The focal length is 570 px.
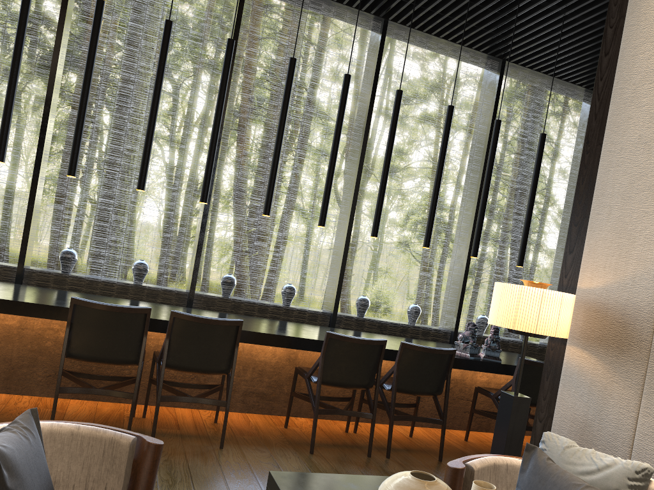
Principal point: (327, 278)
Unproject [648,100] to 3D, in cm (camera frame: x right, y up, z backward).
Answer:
(149, 83, -262)

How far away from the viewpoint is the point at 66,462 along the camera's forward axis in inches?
72.9

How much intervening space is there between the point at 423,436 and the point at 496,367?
0.87 m

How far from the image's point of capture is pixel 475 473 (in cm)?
229

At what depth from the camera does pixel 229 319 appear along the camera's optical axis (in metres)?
3.60

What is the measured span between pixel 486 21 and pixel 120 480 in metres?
5.47

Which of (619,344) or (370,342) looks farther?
(370,342)

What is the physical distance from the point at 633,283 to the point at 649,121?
29.7 inches

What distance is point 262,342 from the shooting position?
416 cm

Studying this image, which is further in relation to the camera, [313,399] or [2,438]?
[313,399]

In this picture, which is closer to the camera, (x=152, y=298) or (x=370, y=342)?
(x=370, y=342)

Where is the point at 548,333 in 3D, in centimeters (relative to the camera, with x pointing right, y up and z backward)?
(101, -25, -257)

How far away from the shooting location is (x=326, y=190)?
15.1ft

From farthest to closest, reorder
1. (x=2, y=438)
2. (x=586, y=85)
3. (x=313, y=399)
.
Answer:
(x=586, y=85)
(x=313, y=399)
(x=2, y=438)

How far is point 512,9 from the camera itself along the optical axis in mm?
5268

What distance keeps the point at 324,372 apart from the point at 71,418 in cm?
168

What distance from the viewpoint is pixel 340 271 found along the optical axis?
19.6ft

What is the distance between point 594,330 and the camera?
106 inches

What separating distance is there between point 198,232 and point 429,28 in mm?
3222

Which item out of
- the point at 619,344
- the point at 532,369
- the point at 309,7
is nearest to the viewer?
the point at 619,344

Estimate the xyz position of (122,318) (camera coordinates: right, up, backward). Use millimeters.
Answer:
(-1233, -243, -3407)

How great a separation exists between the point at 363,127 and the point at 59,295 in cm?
342

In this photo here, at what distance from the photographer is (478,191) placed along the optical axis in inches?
254
